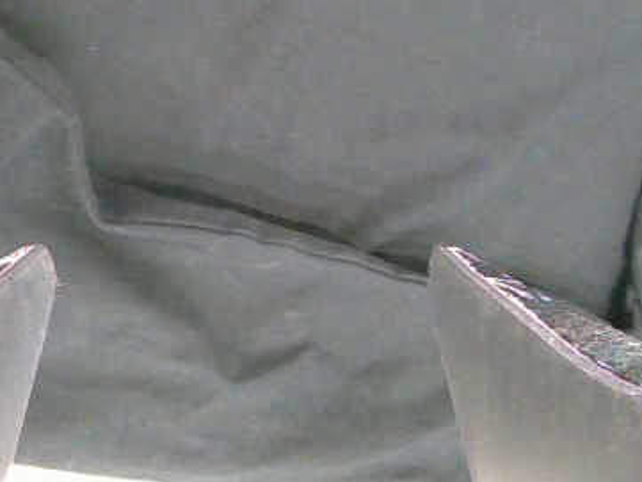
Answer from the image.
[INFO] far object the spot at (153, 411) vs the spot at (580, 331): spot at (153, 411)
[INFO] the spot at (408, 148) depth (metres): 0.293
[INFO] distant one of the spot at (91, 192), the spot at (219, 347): spot at (219, 347)
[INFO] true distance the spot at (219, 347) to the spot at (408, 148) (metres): 0.113
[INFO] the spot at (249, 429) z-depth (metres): 0.309
